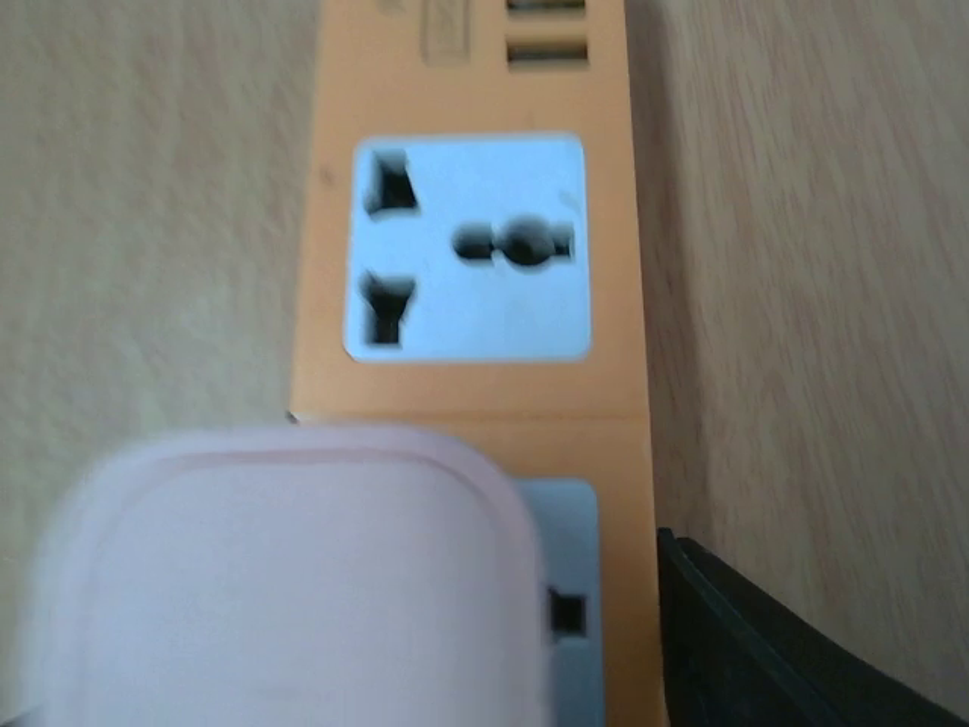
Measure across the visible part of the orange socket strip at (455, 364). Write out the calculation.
Real size ≈ 4.8 cm
Edges: (294, 372), (646, 355)
Size in the image = √((646 - 294)² + (372 - 355)²) = 352 px
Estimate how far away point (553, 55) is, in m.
0.093
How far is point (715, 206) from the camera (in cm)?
11.7
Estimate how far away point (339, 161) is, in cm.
8.8
